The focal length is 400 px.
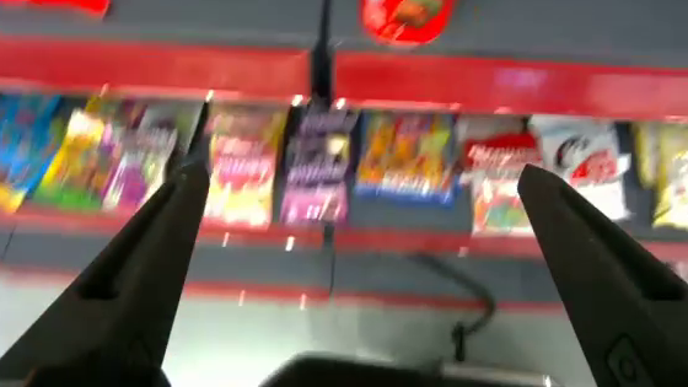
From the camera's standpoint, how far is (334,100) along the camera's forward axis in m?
0.295

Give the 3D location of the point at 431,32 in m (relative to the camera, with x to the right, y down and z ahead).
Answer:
(0.058, -0.106, 0.268)

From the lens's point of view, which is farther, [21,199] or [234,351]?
[234,351]

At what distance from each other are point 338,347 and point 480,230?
55.1cm

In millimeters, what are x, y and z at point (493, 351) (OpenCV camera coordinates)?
(393, 418, 1069)

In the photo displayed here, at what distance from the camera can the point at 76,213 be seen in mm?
626

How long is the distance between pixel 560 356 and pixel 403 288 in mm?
468

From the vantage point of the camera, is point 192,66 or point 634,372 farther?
point 192,66

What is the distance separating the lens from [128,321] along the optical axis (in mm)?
75

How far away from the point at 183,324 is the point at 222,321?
0.332 feet

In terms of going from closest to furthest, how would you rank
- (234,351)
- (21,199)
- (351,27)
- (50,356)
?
1. (50,356)
2. (351,27)
3. (21,199)
4. (234,351)

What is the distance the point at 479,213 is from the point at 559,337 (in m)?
0.661

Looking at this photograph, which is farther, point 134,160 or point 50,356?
point 134,160

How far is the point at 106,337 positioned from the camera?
6.8cm

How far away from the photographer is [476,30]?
0.282 m

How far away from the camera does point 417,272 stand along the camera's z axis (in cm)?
102.6

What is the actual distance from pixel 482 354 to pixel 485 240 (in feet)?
1.811

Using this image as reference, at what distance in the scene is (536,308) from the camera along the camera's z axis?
1059 millimetres

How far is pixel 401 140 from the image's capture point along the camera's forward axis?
66.7 centimetres

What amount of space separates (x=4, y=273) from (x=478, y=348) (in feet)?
3.976

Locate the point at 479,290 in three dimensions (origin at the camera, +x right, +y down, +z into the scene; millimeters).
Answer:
(340, 244, 1019)

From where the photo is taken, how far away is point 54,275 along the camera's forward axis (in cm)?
96.7

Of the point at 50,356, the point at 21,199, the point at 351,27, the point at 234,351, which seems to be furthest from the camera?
the point at 234,351
